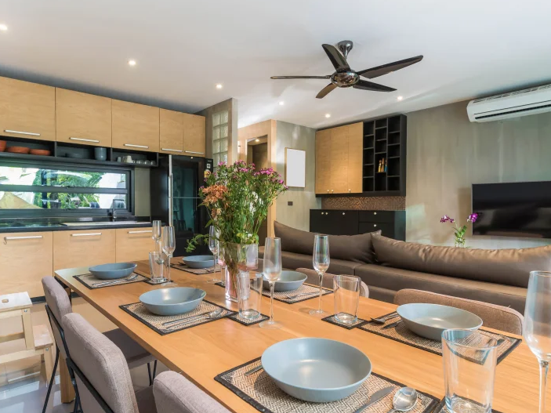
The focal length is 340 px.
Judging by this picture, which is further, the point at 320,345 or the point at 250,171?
the point at 250,171

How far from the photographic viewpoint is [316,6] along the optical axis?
103 inches

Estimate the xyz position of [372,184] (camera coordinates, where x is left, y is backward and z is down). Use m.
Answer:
(-1.67, -5.92, -0.36)

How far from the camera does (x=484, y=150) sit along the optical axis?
4865 millimetres

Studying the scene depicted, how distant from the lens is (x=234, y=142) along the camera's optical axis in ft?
15.5

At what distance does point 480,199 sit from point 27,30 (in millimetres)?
5434

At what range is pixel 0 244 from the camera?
3.27 metres

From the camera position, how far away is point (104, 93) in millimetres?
4452

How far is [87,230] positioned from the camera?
3.74m

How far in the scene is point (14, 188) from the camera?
12.5 ft

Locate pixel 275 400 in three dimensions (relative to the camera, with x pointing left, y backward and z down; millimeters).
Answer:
(0, -656, 386)

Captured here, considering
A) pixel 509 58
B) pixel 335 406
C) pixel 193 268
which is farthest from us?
pixel 509 58

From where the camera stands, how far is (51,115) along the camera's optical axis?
12.3 ft

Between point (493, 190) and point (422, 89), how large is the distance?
1675 millimetres

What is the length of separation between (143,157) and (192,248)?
3614 millimetres

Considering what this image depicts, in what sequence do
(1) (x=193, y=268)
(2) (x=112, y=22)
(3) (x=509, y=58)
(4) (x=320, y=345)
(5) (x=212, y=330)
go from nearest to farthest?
1. (4) (x=320, y=345)
2. (5) (x=212, y=330)
3. (1) (x=193, y=268)
4. (2) (x=112, y=22)
5. (3) (x=509, y=58)

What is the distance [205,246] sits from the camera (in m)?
4.85

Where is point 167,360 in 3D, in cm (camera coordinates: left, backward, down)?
(27, -83, 39)

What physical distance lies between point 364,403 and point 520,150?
200 inches

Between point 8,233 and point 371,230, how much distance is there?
481 centimetres

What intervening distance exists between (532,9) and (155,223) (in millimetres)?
3129

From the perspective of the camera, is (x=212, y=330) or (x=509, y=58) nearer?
(x=212, y=330)

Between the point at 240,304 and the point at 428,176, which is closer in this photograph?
the point at 240,304
